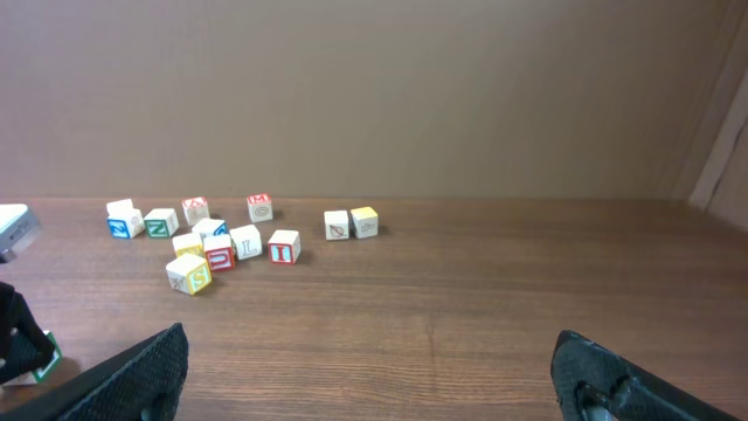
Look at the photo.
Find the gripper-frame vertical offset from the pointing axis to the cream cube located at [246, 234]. Move the gripper 15 cm down.
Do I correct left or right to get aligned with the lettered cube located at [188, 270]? That's left.
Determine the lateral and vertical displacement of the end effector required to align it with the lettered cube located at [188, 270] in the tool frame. Move 19 cm left and 15 cm down.
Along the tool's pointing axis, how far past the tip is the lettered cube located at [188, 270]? About 26 cm, forward only.
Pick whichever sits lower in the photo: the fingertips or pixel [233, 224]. In the photo, the fingertips appear lower than pixel [233, 224].
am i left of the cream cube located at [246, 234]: no
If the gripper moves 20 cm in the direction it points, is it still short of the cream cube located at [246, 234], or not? yes
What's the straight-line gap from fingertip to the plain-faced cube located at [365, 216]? The gap is 41 cm.
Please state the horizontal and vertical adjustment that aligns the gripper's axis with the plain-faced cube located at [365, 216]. Move 1 cm left and 15 cm down.
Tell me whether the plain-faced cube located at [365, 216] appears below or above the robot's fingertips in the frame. The plain-faced cube located at [365, 216] appears above the robot's fingertips in the frame.
